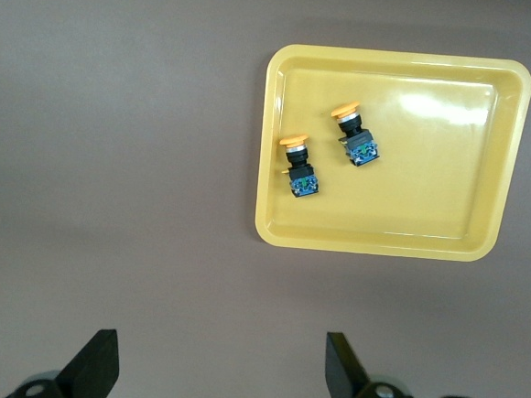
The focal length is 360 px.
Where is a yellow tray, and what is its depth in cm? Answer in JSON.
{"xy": [444, 115], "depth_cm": 47.6}
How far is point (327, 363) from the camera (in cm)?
14.4
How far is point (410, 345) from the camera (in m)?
0.55
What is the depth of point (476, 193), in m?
0.50
